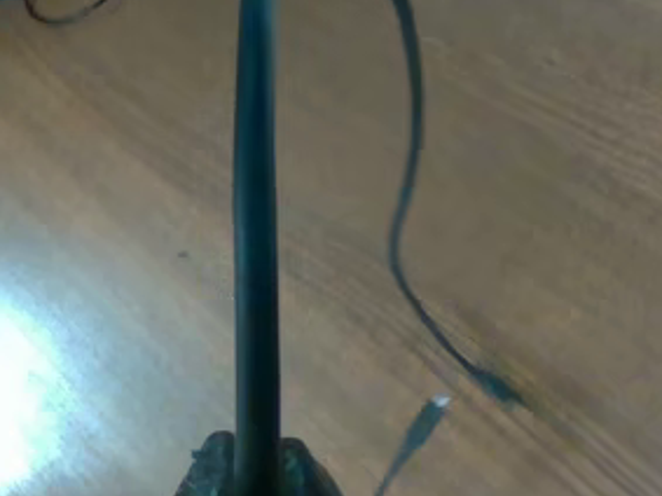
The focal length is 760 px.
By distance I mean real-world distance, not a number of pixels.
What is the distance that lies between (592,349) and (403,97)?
20.5 centimetres

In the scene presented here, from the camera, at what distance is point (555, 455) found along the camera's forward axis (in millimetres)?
439

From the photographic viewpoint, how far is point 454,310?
47.7cm

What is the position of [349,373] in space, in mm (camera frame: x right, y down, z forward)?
(11, 78, 486)

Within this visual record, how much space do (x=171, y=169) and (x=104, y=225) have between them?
0.069 metres

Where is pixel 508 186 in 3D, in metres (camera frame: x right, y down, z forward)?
(0.111, -0.040, 0.488)

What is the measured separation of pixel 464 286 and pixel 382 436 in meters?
0.104

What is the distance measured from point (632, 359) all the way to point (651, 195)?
0.097 metres

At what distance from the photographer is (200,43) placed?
1.949 ft

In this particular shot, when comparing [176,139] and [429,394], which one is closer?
[429,394]

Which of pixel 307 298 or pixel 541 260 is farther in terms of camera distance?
pixel 307 298

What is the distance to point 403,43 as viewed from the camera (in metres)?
0.536

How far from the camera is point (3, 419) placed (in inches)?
21.83

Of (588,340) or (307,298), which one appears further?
(307,298)

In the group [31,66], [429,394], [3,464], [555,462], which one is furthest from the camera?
[31,66]

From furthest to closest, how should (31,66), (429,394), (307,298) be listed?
1. (31,66)
2. (307,298)
3. (429,394)

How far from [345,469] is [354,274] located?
120 millimetres

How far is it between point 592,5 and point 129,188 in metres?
0.354

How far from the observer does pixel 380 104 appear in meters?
0.531

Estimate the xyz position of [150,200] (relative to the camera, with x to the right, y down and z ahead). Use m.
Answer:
(-0.137, -0.037, 0.568)

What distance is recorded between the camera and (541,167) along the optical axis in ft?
1.591

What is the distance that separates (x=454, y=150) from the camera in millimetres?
506

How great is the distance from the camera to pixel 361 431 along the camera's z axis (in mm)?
474
